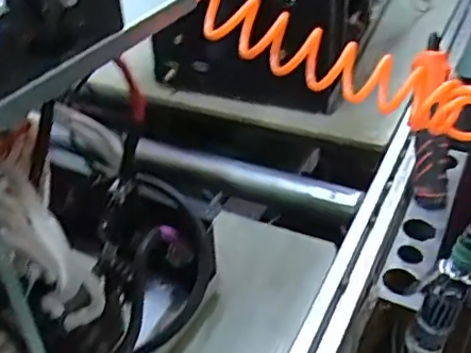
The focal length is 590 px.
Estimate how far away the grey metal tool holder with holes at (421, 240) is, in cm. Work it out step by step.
Edge pixels: (454, 150), (394, 304)
Actual span ≈ 20.1 cm
Span in the image = √((454 - 394)² + (304 - 150)²) = 165 px
Depth = focal length × actual span / span in the image = 590 × 20.1 / 165 = 71.9 cm
